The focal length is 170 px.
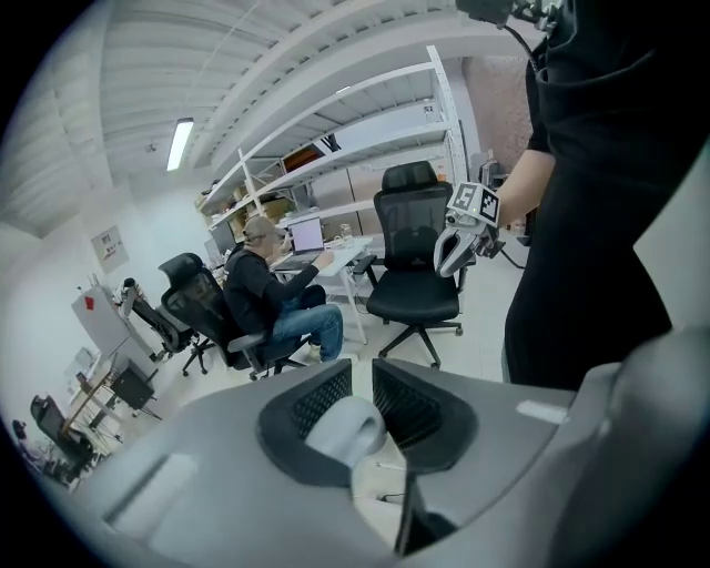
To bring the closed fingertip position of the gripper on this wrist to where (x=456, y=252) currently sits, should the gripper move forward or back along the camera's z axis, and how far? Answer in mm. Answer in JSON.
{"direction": "forward", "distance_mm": 189}

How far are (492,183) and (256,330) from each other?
517.2cm

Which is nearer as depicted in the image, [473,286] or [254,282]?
[254,282]

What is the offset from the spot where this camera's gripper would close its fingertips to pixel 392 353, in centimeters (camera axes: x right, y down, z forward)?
(25.7, 50.3, 110.4)

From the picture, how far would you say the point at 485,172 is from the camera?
3440 millimetres

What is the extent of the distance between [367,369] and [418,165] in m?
1.43

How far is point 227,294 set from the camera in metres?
0.81

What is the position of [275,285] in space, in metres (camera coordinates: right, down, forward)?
(-0.413, 0.023, 0.793)

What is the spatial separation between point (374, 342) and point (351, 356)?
24.5cm

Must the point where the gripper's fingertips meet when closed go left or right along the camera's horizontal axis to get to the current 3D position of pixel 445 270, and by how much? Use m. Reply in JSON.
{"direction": "right", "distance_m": 0.166}

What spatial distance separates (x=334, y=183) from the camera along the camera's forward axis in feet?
9.44

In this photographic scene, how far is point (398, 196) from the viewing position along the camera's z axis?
103.2 centimetres

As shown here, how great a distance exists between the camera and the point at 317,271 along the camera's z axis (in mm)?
947

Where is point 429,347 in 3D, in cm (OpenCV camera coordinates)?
(49.2, 45.6, 104.7)

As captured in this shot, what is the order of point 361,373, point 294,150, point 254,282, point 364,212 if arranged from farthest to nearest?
point 364,212 → point 294,150 → point 361,373 → point 254,282

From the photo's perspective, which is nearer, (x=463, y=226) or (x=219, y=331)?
(x=463, y=226)

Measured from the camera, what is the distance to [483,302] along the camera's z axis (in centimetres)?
136.8

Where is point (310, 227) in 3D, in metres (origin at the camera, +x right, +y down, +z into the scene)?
(-0.370, -0.414, 1.242)

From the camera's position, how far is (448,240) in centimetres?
34.0

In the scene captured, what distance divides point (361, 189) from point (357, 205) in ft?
5.97

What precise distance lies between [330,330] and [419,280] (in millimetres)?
650

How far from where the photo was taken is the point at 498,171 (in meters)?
3.09

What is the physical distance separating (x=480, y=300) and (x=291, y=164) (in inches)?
183.19

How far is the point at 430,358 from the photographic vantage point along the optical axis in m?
1.08

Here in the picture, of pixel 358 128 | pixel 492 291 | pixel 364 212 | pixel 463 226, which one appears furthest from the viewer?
pixel 358 128

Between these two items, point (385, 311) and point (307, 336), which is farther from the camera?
point (307, 336)

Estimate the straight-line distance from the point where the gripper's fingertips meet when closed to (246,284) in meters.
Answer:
0.90
